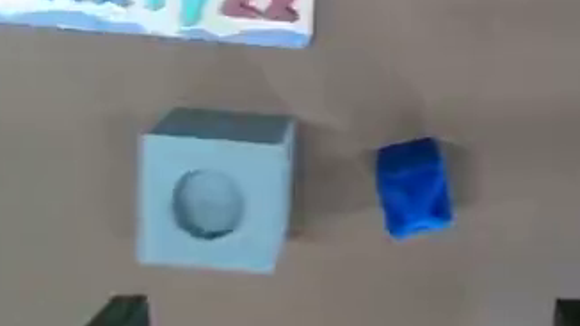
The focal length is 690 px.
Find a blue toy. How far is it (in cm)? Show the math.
Position in the image: (415, 189)
Edges: (377, 195), (448, 181)
Size in the image = sqrt((448 - 377)^2 + (195 - 181)^2) = 72 px
Physical size: about 4.9 cm
Depth = focal length * physical size / size in the image = 690 * 4.9 / 72 = 47.0 cm
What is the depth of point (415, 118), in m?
0.528
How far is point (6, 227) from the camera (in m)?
0.537
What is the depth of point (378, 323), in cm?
55.7
